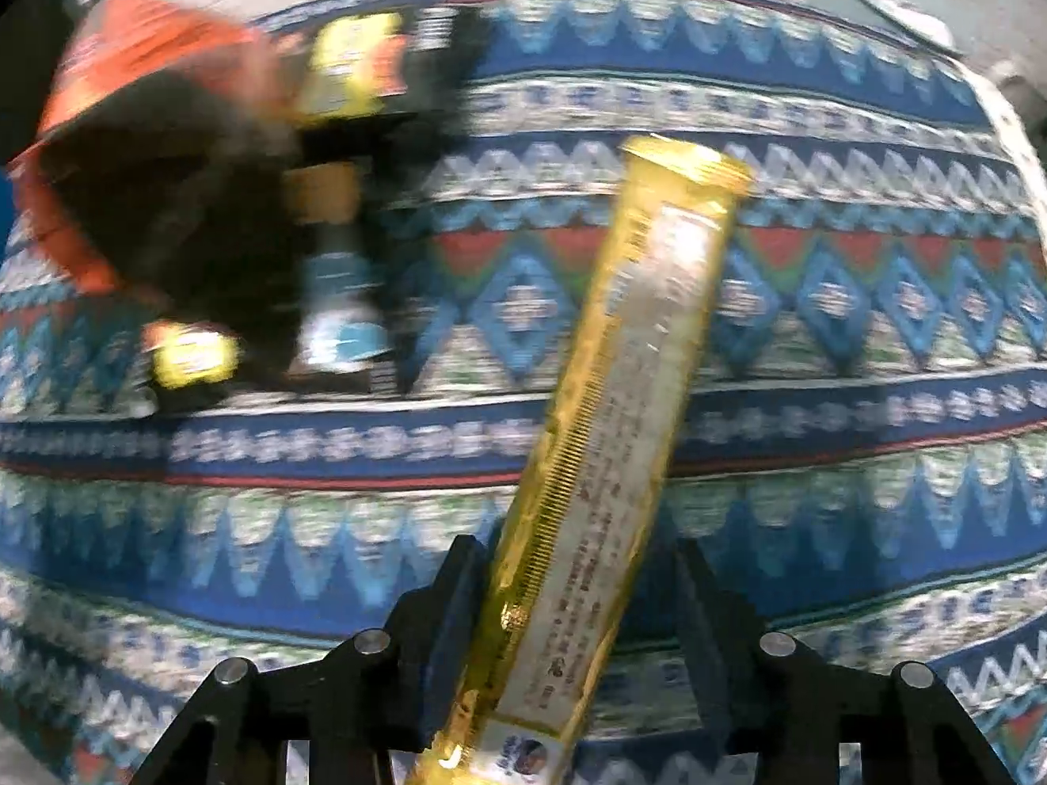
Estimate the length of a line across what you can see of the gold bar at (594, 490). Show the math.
Actual span ≈ 3.4 cm
Edge pixels: (527, 467), (655, 512)
Apparent span = √((655 − 527)² + (512 − 467)²) = 136 px
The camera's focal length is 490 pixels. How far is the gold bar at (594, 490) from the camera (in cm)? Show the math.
Distance from the camera = focal length × actual span ÷ apparent span = 490 × 3.4 ÷ 136 = 12.2 cm
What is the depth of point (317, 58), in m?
0.13
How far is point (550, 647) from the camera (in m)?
0.11
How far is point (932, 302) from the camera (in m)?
0.15
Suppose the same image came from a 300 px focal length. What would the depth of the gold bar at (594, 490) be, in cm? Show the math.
Distance from the camera = focal length × actual span ÷ apparent span = 300 × 3.4 ÷ 136 = 7.5 cm
